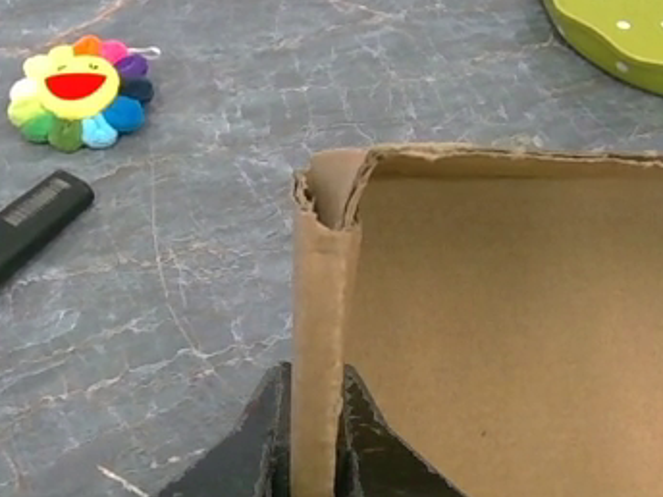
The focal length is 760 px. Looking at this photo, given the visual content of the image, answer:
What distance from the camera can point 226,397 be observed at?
0.932 ft

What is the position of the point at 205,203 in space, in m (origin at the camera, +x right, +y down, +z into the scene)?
(-0.058, -0.021, 0.349)

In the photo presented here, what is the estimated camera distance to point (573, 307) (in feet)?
0.551

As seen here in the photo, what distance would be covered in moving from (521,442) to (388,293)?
4.4 cm

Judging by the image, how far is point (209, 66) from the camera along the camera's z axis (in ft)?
1.366

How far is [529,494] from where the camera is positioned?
0.163 meters

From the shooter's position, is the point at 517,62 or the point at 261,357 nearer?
the point at 261,357

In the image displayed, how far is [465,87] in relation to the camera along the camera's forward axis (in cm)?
41.0

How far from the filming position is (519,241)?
167mm

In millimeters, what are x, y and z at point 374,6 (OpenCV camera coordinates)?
(26, -143, 457)

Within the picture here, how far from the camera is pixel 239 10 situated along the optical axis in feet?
1.484

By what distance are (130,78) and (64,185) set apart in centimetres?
7.7

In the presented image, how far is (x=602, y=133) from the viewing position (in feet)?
1.273

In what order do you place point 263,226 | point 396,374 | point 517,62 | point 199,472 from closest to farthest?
point 199,472 → point 396,374 → point 263,226 → point 517,62

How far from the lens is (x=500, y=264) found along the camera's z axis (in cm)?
16.6

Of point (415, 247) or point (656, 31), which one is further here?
point (656, 31)

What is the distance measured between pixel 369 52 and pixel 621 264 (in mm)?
285

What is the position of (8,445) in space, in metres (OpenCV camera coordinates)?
(-0.117, 0.072, 0.268)

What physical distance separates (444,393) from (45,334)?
197 mm

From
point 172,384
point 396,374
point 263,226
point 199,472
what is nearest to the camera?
point 199,472

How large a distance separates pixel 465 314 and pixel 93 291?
0.198m

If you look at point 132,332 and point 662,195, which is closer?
point 662,195

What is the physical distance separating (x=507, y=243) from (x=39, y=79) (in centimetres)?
29.3
